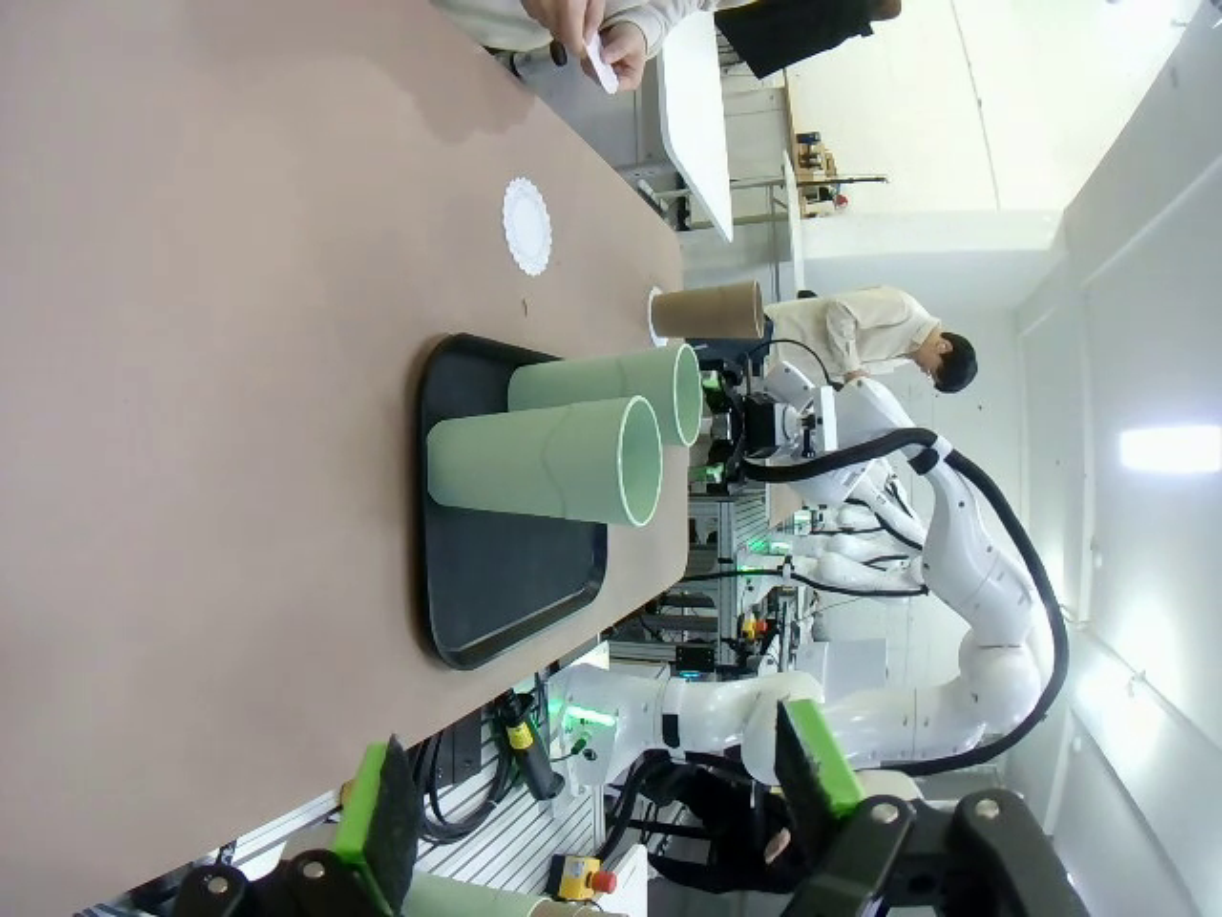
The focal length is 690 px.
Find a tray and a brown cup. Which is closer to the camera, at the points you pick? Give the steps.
Tray: at (501, 556), depth ≈ 60.7 cm
Brown cup: at (709, 308), depth ≈ 97.2 cm
Depths: 60.7 < 97.2
Closer: tray
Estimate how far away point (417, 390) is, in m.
0.489
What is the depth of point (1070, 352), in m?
2.969
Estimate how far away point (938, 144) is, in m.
3.088
